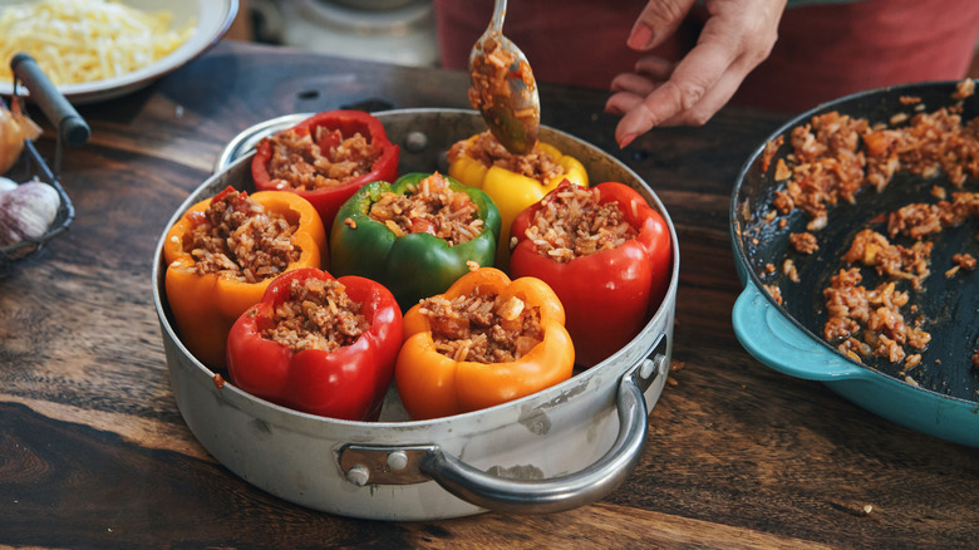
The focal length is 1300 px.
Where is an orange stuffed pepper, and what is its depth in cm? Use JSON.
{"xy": [234, 260], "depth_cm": 72.6}
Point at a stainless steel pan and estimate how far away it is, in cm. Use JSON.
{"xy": [451, 448], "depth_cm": 63.8}
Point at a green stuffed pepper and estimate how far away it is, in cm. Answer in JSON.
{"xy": [414, 235], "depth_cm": 73.3}
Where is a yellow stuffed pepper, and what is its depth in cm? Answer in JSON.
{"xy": [511, 177], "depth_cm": 78.8}
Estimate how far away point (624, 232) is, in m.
0.743
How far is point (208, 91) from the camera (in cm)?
99.6
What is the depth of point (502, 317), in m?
0.688
